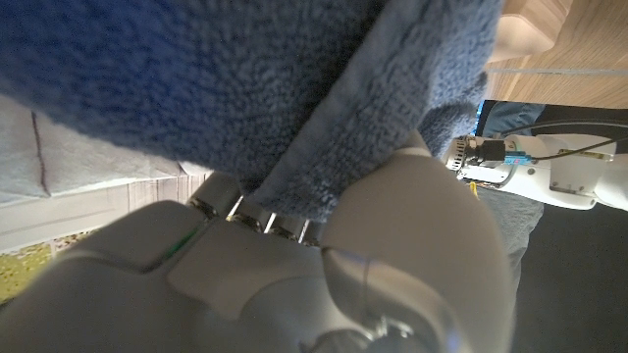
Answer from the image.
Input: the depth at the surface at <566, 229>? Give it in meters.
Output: approx. 1.220 meters
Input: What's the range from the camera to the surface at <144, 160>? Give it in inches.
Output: approx. 16.7 inches
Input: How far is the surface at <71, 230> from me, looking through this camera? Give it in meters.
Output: approx. 0.351 meters
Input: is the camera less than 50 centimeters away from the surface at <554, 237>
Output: no
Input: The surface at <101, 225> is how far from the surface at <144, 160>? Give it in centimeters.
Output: approx. 12.5 centimeters
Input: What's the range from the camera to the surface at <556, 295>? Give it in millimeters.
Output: approx. 1237 millimeters
